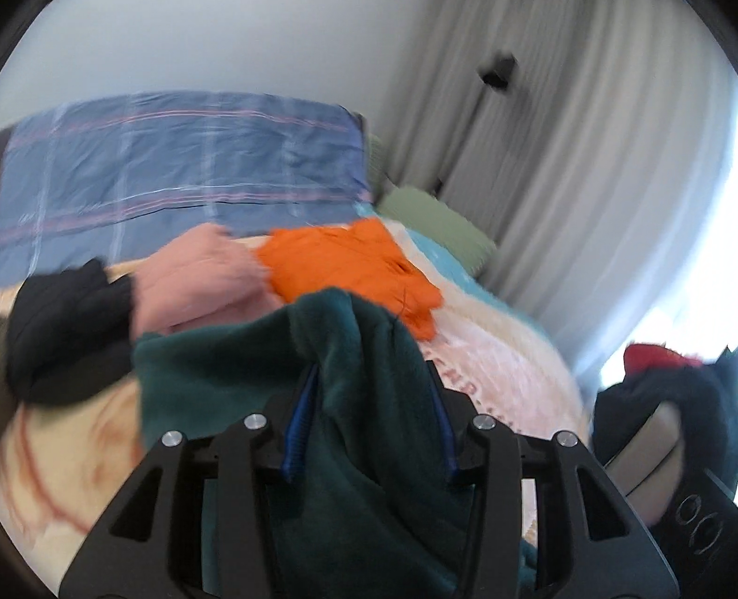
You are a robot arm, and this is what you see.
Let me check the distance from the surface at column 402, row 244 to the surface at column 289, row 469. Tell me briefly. Somewhere around 82.8 cm.
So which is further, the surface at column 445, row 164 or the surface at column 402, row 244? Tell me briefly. The surface at column 445, row 164 is further away.
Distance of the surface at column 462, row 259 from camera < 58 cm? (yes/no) no
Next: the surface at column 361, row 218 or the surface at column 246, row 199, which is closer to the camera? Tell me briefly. The surface at column 246, row 199 is in front.
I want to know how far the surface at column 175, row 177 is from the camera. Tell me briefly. That's 70.1 cm.
